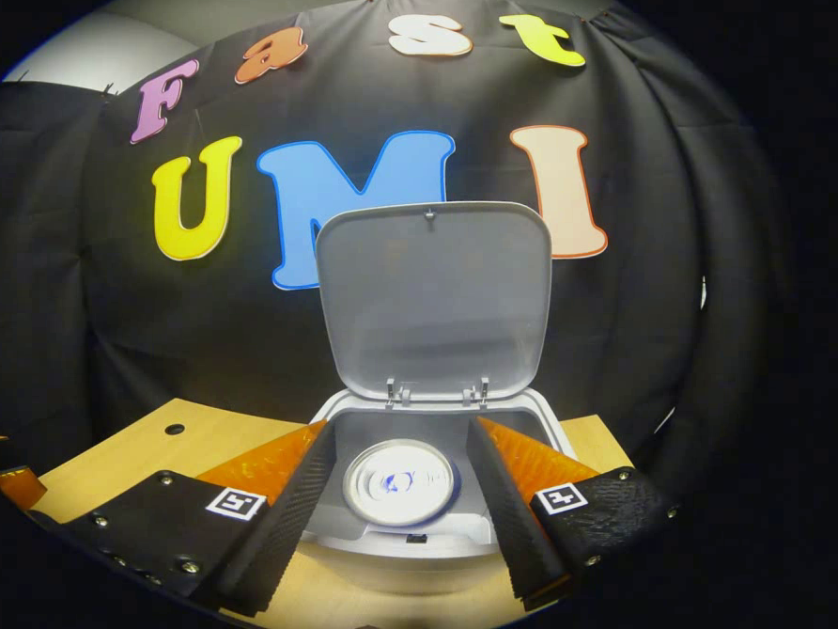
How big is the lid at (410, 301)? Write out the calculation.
True size ~ 19.8 cm
Opposite edges: (322, 301), (548, 301)
Size in pixels = 548 - 322 = 226 px
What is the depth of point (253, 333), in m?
0.54
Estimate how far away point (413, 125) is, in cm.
44.0
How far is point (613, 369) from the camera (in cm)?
48.6
